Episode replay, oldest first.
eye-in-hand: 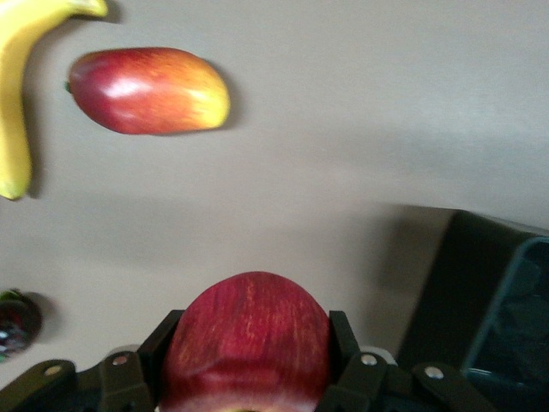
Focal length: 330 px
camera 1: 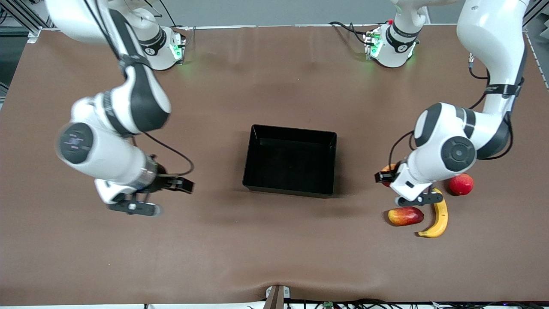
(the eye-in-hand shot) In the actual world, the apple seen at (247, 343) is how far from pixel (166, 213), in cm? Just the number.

23.7

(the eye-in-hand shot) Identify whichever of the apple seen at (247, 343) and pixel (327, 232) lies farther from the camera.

pixel (327, 232)

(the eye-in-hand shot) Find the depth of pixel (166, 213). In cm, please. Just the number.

31.7

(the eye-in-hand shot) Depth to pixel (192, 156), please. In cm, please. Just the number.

30.2

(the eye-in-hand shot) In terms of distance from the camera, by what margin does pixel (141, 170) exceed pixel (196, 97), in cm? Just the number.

6.1

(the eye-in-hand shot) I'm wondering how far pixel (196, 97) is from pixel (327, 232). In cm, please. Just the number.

16.8

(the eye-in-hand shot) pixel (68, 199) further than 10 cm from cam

yep

